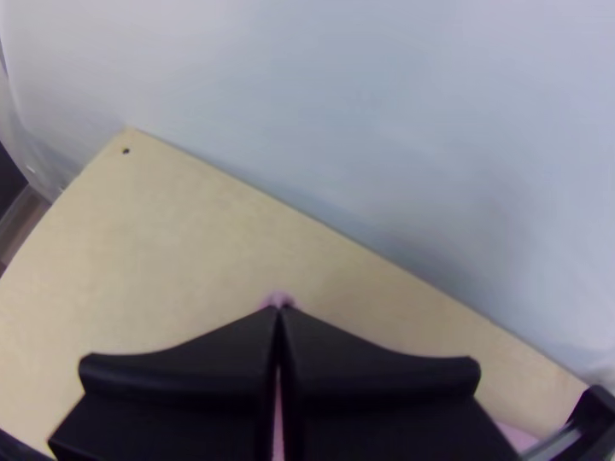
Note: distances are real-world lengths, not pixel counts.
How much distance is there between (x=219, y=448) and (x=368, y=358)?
33 mm

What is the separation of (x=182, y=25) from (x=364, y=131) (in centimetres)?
13.7

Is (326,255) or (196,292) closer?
(196,292)

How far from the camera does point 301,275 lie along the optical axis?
0.703 ft

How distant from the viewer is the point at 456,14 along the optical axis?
96mm

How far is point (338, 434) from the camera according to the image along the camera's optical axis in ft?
0.116

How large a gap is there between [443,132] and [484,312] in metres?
0.223

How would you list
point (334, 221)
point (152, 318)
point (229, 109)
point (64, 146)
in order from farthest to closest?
point (64, 146) → point (334, 221) → point (229, 109) → point (152, 318)

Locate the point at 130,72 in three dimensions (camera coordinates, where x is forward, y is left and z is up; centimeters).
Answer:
(18.5, 14.2, 13.2)

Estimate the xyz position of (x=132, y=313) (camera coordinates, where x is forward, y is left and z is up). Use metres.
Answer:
(0.168, 0.117, -0.057)

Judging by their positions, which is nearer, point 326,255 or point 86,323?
point 86,323

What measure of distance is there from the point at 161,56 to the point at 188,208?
121 mm

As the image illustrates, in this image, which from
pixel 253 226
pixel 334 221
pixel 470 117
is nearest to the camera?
pixel 470 117

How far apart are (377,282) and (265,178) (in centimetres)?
12.4

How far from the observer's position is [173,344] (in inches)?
6.61

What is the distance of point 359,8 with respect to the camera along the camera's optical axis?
113 millimetres

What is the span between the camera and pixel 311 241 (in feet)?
0.752

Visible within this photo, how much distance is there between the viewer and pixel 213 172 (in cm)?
23.6

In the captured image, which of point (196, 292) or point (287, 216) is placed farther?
point (287, 216)

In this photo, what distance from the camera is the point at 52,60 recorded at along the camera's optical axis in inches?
7.32

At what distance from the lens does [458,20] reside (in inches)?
3.85

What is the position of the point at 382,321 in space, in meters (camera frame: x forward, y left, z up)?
(0.213, -0.058, -0.069)

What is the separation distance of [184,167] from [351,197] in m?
0.140
